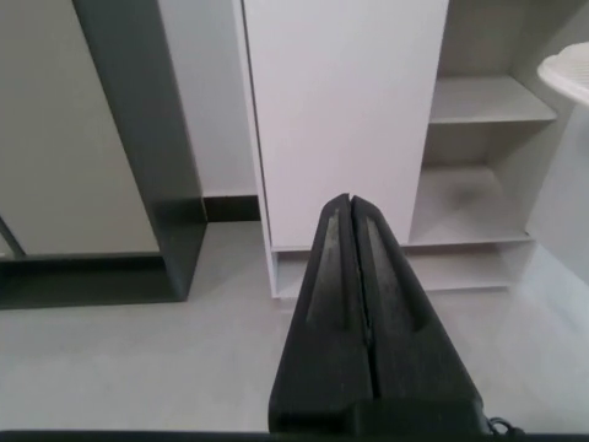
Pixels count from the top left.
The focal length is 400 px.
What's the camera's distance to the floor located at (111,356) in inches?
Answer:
29.2
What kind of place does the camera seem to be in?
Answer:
It is an indoor room with a pale floor and cabinets along the wall.
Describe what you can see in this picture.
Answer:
A black gripper points forward over a pale, smooth floor. Behind it is a white cabinet with a plain panel and open, empty-looking shelves on the right, and a dark-framed unit with a beige front stands on the left. Part of a white object shows at the right edge.
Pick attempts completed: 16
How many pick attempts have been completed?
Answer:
16 pick attempts
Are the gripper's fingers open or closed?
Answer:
The gripper is closed, with its two black fingers pressed together.
